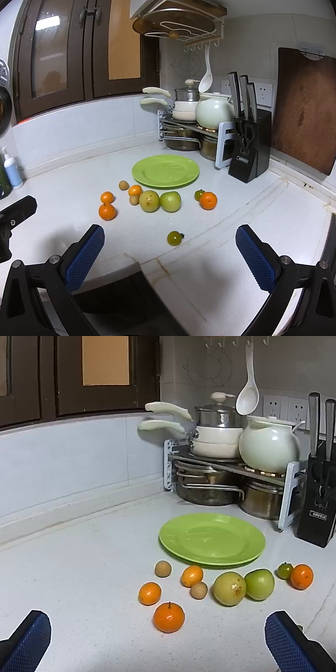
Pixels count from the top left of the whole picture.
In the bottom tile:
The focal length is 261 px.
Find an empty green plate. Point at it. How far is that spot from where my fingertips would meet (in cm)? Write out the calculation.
Where the fingertips would meet: pixel (157, 605), depth ≈ 13.1 cm
Empty green plate: pixel (212, 539), depth ≈ 54.7 cm
Forward = object depth − fingertip depth = 54.7 − 13.1 = 41.6 cm
Right of the fingertips ≈ 11.6 cm
Down from the fingertips ≈ -3.1 cm
Total distance = √(forward² + right² + down²) = √(41.6² + 11.6² + (-3.1)²) = 43.3 cm
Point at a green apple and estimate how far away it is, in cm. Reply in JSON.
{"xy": [259, 584], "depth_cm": 36.0}
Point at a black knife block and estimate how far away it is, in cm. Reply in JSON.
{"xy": [322, 509], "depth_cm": 49.6}
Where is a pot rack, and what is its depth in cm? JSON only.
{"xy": [289, 494], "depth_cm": 52.4}
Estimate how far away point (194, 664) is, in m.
0.285
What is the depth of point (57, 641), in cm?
31.4
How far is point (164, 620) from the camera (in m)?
0.321
